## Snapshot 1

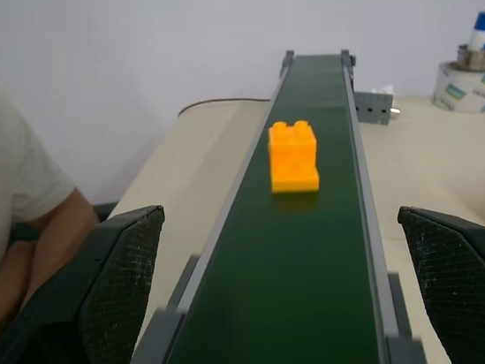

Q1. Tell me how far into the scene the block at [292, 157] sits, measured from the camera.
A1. Looks like 215 millimetres.

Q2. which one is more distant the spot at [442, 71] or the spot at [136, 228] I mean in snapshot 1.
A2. The more distant is the spot at [442, 71].

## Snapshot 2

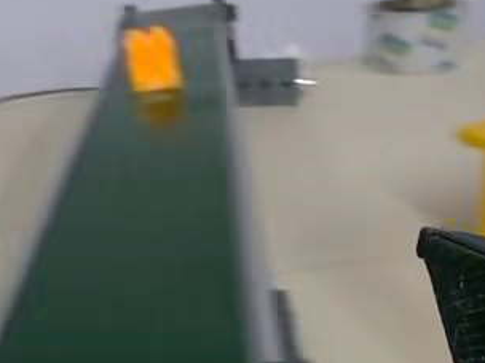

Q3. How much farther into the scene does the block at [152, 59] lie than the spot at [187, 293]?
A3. By about 223 millimetres.

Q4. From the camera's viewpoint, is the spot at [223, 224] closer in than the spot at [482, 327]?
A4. No

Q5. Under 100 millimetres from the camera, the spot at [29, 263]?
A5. No

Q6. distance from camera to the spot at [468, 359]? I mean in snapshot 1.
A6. About 70 millimetres from the camera.

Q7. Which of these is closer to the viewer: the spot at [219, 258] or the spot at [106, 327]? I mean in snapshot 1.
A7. The spot at [106, 327], by the look of it.

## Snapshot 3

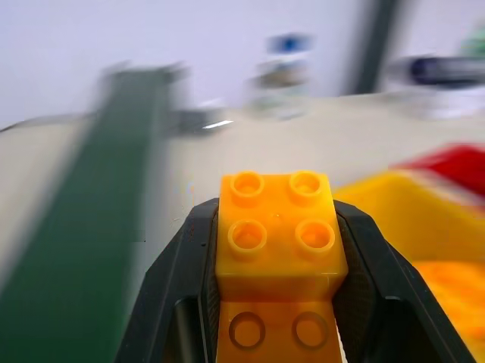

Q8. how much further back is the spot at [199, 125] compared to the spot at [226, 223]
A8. Roughly 388 millimetres farther from the camera.

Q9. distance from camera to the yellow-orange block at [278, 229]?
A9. Maybe 77 millimetres.

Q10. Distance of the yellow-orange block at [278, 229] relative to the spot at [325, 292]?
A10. They're about 19 millimetres apart.

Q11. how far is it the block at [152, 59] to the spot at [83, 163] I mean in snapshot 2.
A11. That's roughly 144 millimetres.

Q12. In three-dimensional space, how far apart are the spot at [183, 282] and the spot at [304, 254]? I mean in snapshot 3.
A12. My estimate is 29 millimetres.

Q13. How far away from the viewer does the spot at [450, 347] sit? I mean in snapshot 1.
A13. I'd estimate 76 millimetres.

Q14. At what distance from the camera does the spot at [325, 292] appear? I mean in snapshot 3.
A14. 76 millimetres from the camera.

